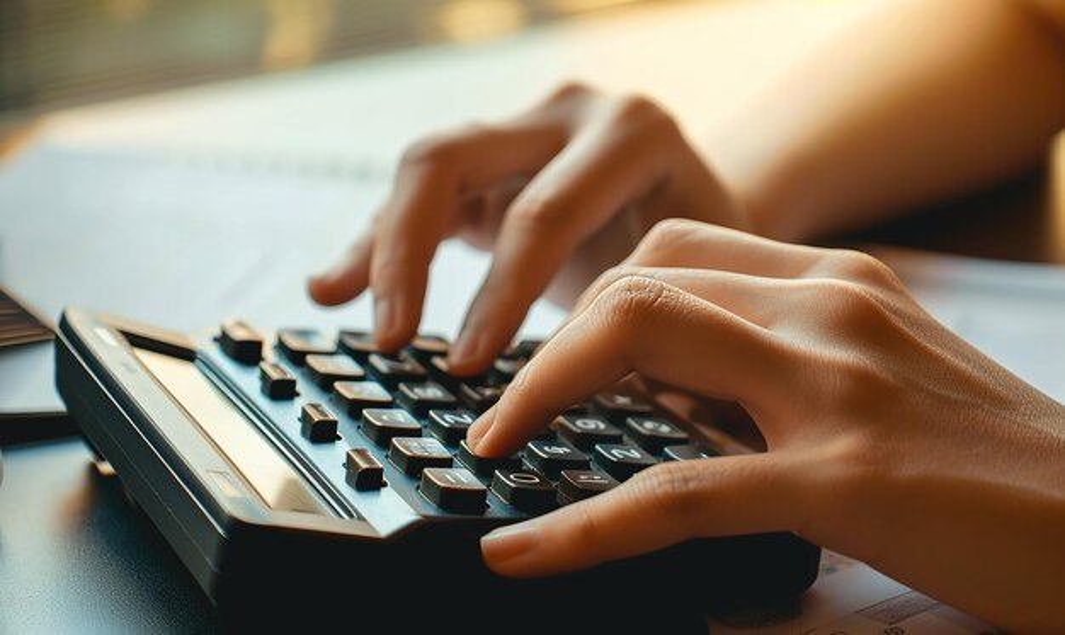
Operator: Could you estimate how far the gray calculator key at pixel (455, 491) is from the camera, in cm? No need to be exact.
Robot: 39 centimetres
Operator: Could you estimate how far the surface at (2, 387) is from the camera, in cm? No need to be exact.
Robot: 50 centimetres
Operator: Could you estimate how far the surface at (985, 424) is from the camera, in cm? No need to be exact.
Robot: 41 centimetres
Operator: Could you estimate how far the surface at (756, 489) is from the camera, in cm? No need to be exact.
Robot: 38 centimetres
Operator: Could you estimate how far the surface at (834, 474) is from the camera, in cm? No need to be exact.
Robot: 38 centimetres
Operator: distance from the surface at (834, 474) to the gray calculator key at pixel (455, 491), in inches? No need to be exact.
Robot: 3 inches
